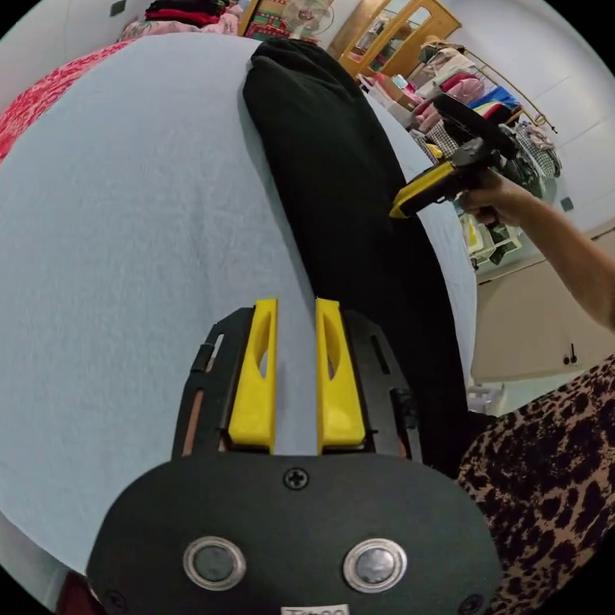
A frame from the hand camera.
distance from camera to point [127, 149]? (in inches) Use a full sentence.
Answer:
From where the picture was taken, point [127, 149] is about 7 in away.
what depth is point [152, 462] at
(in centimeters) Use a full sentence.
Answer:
Point [152, 462] sits 15 cm from the camera.
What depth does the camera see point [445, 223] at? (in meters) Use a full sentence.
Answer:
The z-distance from the camera to point [445, 223] is 0.49 m.
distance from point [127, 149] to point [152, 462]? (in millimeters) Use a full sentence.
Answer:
The 3D distance between point [127, 149] and point [152, 462] comes to 368 mm.
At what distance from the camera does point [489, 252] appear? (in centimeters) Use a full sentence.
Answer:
Measured from the camera, point [489, 252] is 150 cm away.
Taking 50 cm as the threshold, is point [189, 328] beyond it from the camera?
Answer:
no
